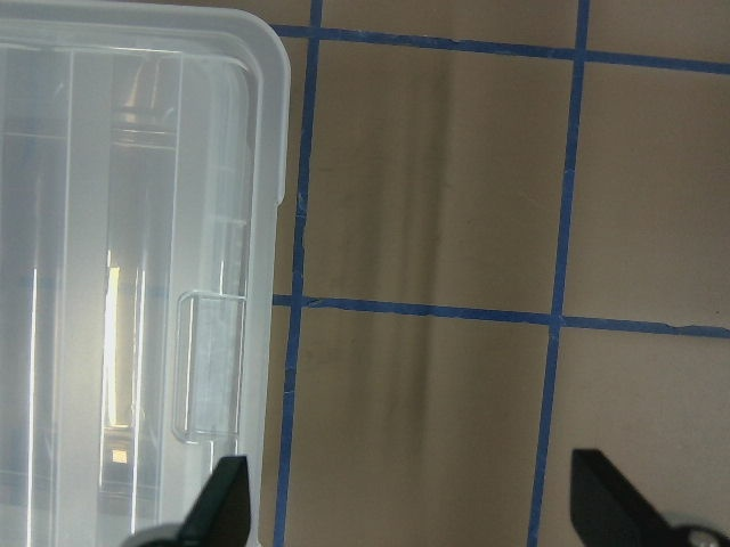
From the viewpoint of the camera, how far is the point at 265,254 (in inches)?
11.52

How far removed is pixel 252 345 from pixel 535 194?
302mm

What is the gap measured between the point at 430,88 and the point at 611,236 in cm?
21.1

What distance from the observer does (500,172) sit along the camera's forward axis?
47.4 centimetres

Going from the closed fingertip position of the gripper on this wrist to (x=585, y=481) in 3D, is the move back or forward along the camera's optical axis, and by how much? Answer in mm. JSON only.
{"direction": "back", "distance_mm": 25}

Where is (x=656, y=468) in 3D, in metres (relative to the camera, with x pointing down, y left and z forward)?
(0.181, -0.271, 0.493)

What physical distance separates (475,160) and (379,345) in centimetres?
18.8

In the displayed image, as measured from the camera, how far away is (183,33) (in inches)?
11.60

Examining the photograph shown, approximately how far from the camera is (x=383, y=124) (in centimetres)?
46.9

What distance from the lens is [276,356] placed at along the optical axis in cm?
48.1

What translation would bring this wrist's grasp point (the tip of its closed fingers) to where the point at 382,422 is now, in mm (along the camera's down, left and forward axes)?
(77, -3, 326)

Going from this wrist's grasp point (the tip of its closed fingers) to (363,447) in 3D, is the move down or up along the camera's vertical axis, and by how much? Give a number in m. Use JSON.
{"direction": "down", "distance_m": 0.101}

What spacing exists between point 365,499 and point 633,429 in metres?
0.257

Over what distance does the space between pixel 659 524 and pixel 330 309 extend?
381 mm

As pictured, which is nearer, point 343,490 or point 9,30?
point 9,30

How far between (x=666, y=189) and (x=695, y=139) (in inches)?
2.01

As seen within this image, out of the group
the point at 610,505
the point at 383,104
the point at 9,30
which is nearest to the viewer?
the point at 610,505

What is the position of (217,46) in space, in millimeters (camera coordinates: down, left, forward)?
(-128, 83, 294)

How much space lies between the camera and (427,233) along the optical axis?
0.476 meters

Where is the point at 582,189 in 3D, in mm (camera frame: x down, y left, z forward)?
(-77, -194, 475)

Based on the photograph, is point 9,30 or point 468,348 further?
point 468,348

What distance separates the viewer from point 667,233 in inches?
18.84

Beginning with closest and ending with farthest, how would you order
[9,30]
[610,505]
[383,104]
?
[610,505]
[9,30]
[383,104]

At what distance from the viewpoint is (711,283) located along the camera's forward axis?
48.2 cm

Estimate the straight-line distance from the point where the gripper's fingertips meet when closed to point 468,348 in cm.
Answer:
33.3

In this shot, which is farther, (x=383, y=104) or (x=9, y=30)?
(x=383, y=104)

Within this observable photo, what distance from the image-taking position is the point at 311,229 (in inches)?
18.68
